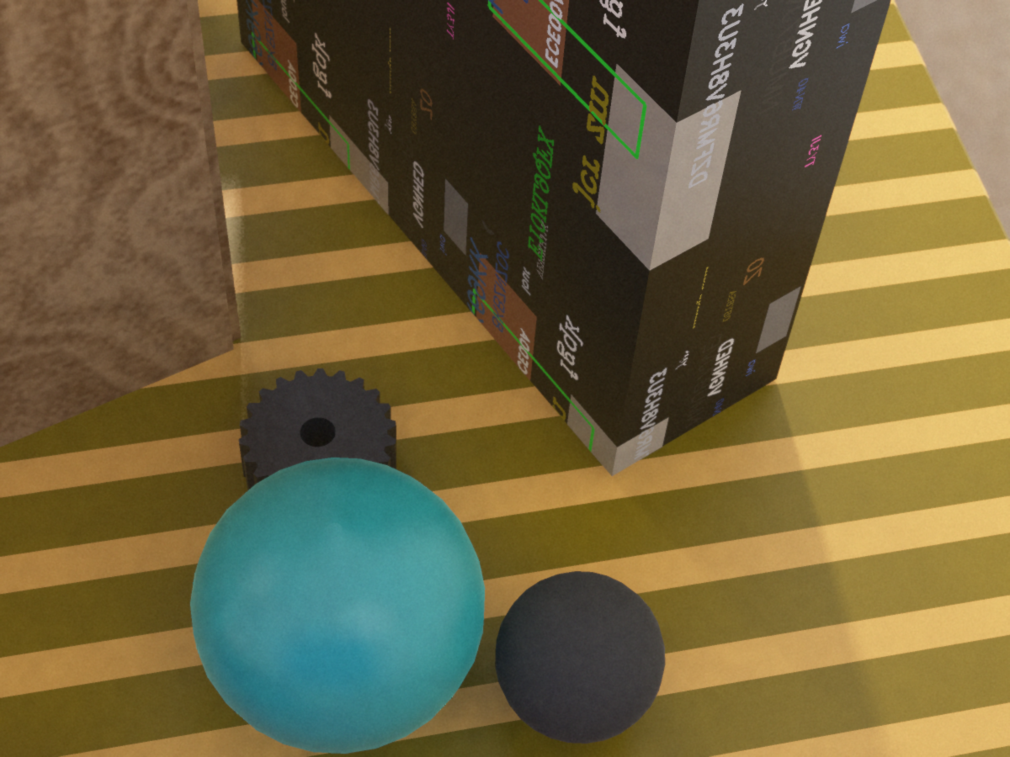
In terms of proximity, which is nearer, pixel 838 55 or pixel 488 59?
pixel 838 55

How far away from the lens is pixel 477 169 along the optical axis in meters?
0.44

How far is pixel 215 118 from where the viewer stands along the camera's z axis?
52.7 centimetres

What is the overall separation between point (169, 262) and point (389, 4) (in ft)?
0.28

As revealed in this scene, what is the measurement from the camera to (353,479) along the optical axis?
1.250 ft

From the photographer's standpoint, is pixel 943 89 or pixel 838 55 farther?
pixel 943 89

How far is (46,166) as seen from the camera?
1.275 feet

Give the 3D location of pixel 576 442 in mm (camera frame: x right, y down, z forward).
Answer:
(19, 17, 465)

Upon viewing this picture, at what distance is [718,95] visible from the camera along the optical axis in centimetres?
35.1

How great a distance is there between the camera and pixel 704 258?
400 millimetres

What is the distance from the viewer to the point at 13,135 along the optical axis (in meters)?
0.38

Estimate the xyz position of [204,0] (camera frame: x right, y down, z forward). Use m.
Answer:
(-0.097, -0.121, 0.556)

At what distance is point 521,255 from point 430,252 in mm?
57

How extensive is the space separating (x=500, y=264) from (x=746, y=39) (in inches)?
5.05

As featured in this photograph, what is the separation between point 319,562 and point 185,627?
3.05 inches

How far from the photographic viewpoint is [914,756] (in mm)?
417

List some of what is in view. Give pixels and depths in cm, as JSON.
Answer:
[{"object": "ball", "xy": [580, 657], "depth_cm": 38.6}]

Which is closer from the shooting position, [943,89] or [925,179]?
[925,179]
